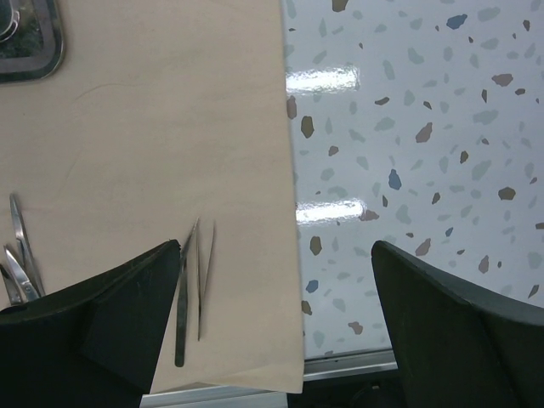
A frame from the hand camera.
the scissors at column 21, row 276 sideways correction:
left 0.25 m
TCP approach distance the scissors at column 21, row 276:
0.07 m
